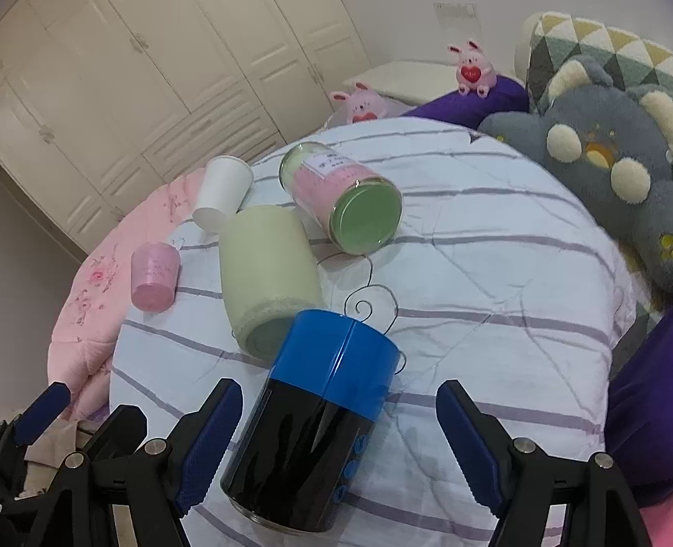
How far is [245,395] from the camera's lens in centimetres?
21.2

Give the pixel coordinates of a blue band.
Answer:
(337,360)

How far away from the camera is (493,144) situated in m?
0.285

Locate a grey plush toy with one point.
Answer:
(610, 161)

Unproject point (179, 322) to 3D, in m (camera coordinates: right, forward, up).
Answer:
(-0.172, 0.305, -0.051)

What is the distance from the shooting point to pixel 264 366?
0.730ft

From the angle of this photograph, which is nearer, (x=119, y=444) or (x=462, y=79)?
(x=119, y=444)

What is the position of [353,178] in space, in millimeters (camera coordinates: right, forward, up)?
(12, 218, 69)

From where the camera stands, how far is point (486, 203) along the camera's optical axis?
0.235m

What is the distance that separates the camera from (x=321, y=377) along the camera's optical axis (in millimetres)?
133

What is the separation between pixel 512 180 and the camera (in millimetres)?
239

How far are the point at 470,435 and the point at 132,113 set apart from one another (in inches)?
80.71

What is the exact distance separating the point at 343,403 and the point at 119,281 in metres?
1.001

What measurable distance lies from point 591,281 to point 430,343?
12.6 cm

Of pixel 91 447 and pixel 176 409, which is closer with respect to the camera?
pixel 91 447

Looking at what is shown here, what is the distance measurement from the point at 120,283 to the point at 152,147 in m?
1.155

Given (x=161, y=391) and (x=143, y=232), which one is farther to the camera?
(x=143, y=232)

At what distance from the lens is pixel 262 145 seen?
1.845 m

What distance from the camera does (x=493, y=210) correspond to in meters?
0.227

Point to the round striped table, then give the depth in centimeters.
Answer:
[494, 282], 18.9 centimeters
